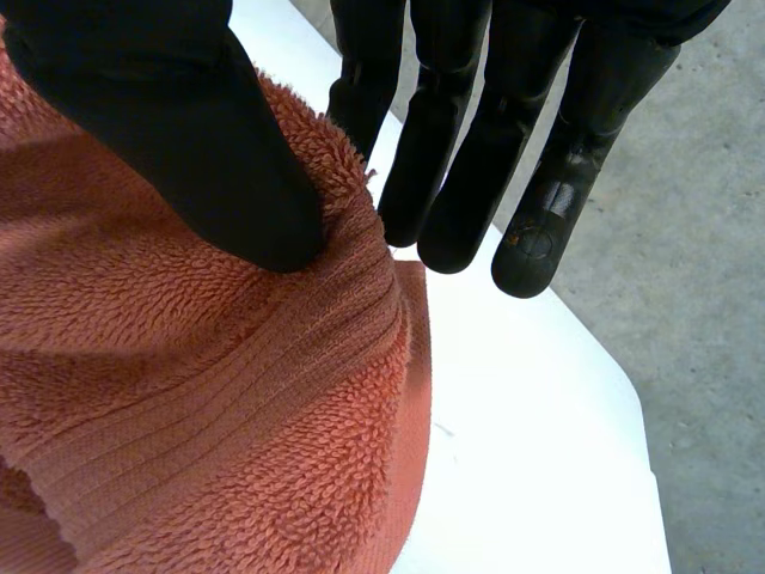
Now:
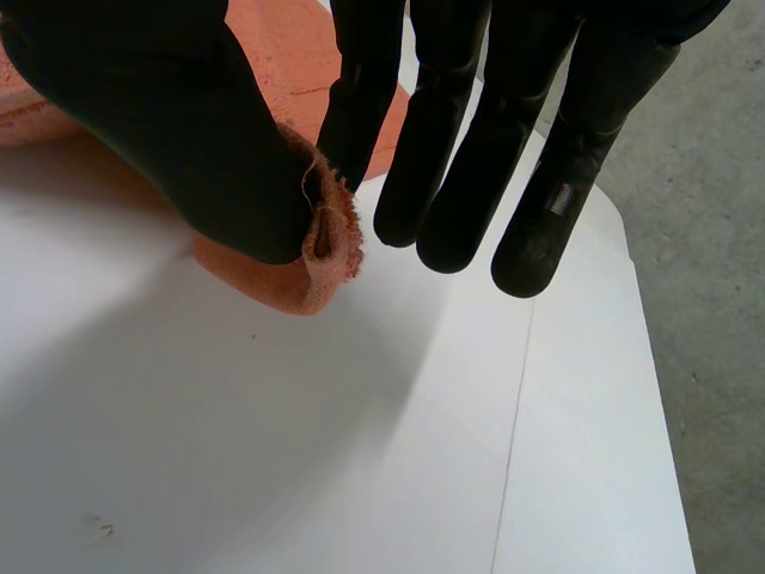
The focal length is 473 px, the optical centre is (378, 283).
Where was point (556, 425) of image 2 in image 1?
out of view
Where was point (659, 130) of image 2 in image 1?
[685, 322]
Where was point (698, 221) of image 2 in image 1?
[719, 416]
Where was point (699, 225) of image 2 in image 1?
[720, 419]
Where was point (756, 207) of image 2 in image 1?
out of view
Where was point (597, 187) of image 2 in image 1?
[616, 363]
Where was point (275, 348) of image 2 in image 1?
out of view
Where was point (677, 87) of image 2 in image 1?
[707, 285]
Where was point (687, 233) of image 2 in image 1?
[707, 425]
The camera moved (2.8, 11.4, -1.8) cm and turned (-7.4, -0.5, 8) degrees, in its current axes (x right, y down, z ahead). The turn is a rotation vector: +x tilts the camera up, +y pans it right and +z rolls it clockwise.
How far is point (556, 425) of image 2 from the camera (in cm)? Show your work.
Same point in image 1: out of view, so can't triangulate
Depth by eye ~ 24.8 cm
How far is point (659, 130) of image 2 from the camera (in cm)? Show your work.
Same point in image 1: (685, 322)
Lens distortion: small
With the camera's turn undone = (685, 322) rotated by (7.4, 0.5, -8) degrees = (690, 217)
Parallax in y = 217 - 130 = 87 px
Pixels from centre = 217 - 283 = -66 px
Depth = (focal length * move down - pixels from centre * move ahead) / parallax = (473 * 11.4 - (-66) * (-1.8)) / 87 = (5392.2 - 118.8) / 87 = 5273.4 / 87 = 60.6 cm
